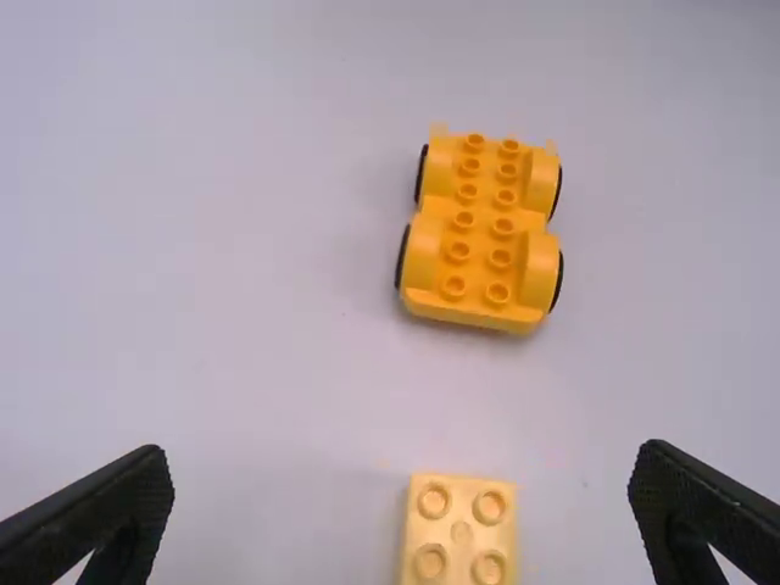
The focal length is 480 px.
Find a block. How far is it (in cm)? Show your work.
Position in the image: (461, 530)
Opposite edges: (402, 528), (517, 528)
Size in the image = 517 - 402 = 115 px
True size ≈ 3.3 cm
Depth = focal length · true size / size in the image = 480 · 3.3 / 115 = 13.8 cm
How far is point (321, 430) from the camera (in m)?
0.17
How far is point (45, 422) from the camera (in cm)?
16.6
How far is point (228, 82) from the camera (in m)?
0.27
